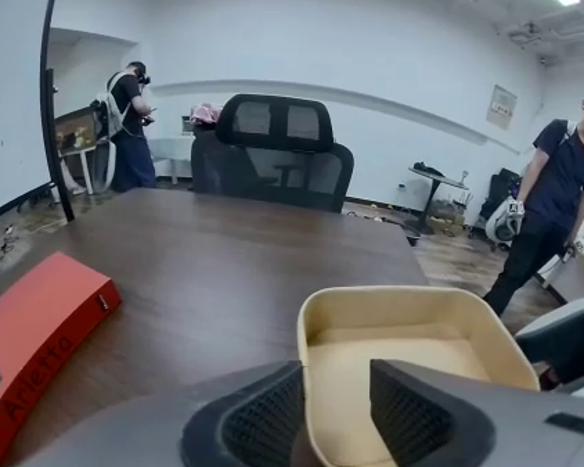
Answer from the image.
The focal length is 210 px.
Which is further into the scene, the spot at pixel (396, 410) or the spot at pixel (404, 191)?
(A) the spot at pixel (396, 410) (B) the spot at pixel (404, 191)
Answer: B
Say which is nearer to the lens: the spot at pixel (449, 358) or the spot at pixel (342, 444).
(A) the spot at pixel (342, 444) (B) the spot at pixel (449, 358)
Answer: A
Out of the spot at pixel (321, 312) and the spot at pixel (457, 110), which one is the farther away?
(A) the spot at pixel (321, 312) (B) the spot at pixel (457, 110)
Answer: B
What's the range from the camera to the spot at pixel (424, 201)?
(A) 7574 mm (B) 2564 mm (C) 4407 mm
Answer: B
